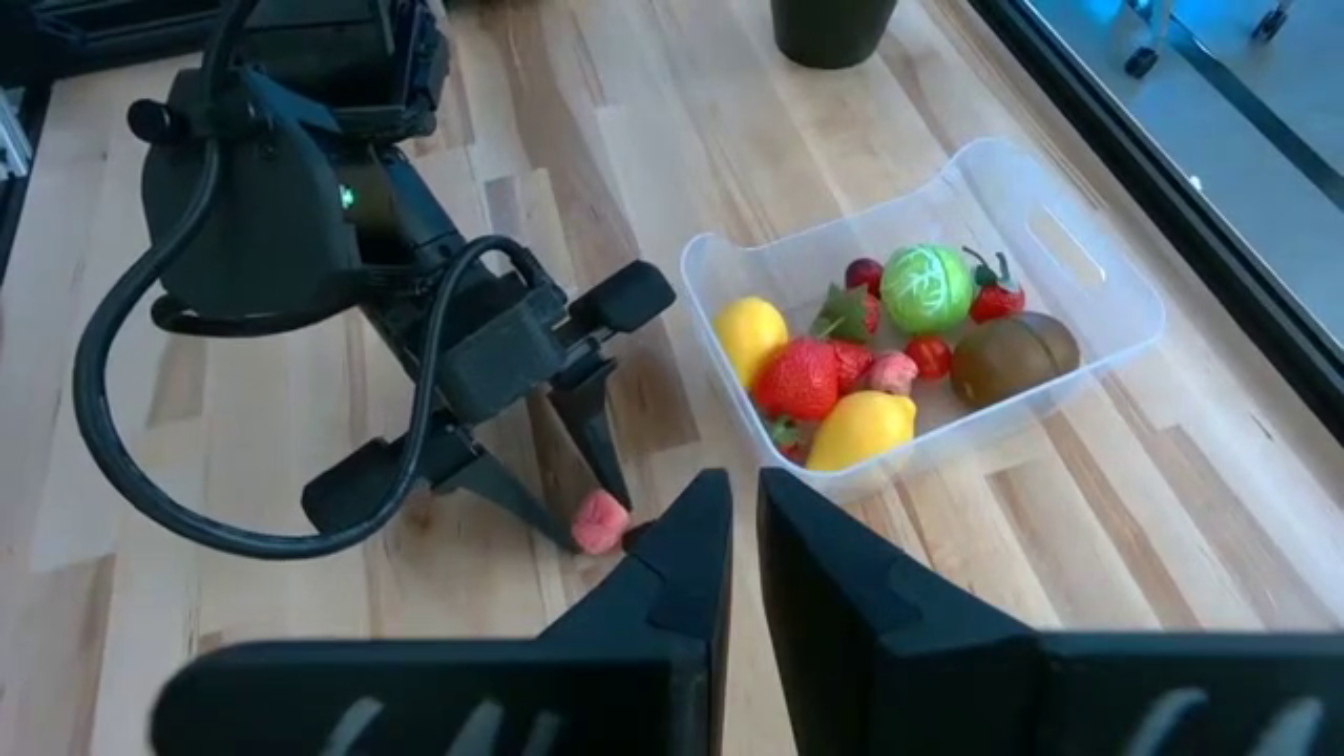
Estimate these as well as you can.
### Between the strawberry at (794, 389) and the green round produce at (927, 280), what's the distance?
94 millimeters

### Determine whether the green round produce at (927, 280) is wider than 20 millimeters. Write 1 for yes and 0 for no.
1

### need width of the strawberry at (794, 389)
42 millimeters

